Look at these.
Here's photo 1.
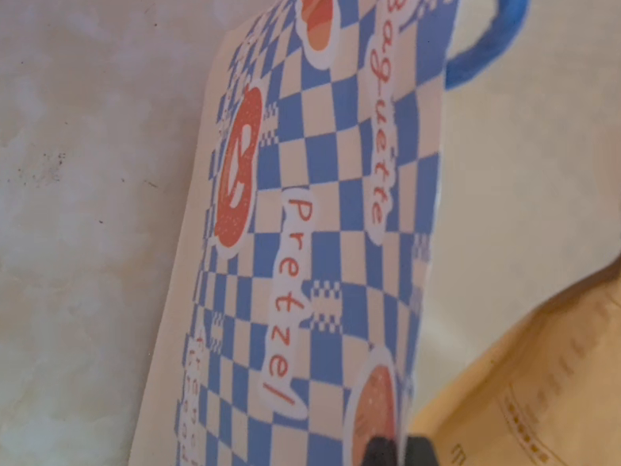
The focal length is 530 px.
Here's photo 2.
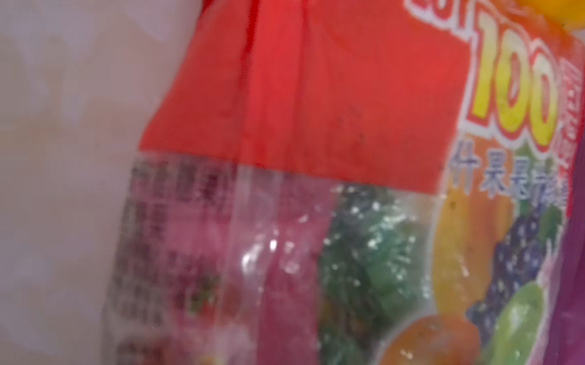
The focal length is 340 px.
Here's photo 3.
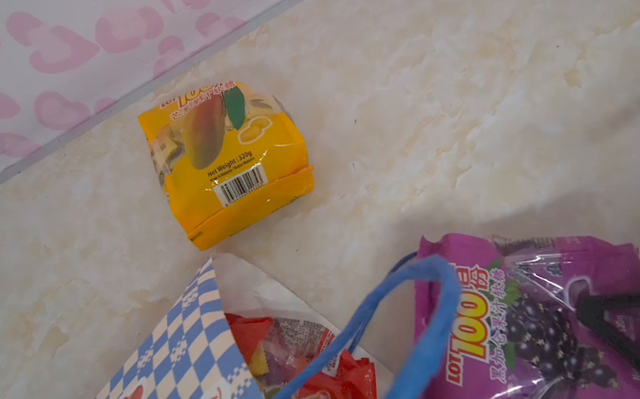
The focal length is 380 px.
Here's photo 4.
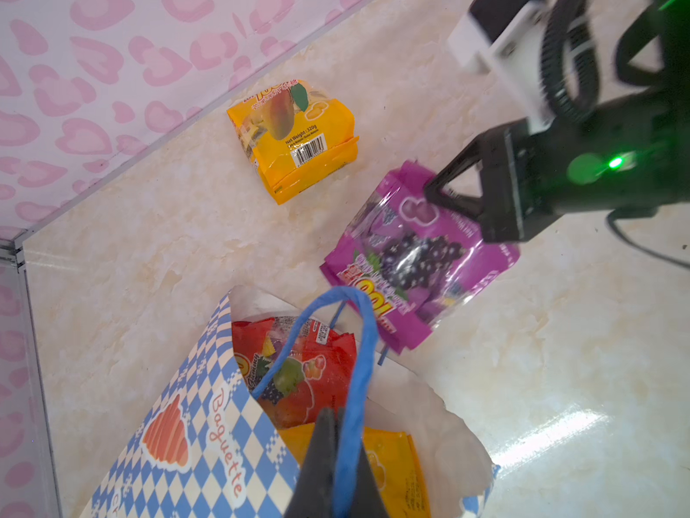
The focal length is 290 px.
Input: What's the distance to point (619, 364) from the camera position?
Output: 31.6 centimetres.
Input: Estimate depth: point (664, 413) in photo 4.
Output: 30.1 centimetres.
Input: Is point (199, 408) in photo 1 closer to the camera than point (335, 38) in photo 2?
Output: Nope.
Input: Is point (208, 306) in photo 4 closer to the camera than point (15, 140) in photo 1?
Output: Nope.
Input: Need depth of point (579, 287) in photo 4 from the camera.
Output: 33.6 centimetres.
